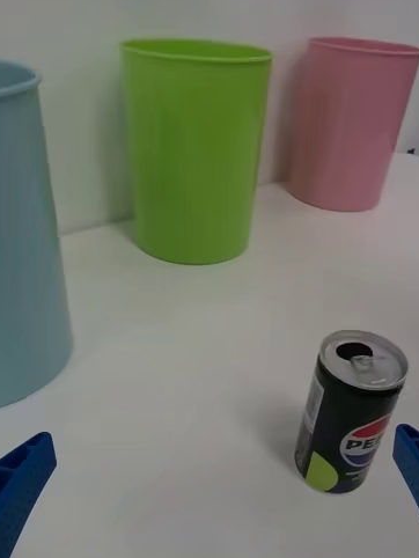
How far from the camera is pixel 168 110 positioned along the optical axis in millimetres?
462

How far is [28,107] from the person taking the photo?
0.940 ft

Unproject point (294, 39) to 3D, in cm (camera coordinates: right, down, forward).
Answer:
(12.4, -34.6, 68.1)

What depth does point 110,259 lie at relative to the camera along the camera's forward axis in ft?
1.829

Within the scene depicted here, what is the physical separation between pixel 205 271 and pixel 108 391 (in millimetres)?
213

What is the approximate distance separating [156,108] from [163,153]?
0.044 m

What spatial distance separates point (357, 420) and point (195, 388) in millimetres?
158

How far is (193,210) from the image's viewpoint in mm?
515

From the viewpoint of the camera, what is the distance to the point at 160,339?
432 millimetres

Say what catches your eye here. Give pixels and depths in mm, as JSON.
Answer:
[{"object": "can", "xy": [350, 412], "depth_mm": 255}]

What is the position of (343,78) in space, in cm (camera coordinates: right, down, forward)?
(17.9, -26.8, 62.0)

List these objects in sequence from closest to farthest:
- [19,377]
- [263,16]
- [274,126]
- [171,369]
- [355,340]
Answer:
1. [355,340]
2. [19,377]
3. [171,369]
4. [263,16]
5. [274,126]

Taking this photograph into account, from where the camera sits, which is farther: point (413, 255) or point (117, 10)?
point (413, 255)

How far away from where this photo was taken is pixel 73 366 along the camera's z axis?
0.397 m

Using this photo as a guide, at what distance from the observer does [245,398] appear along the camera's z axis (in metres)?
0.369

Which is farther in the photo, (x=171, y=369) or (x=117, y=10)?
(x=117, y=10)

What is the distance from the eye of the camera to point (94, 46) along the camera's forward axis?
1.721 ft

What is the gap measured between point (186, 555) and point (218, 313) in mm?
251
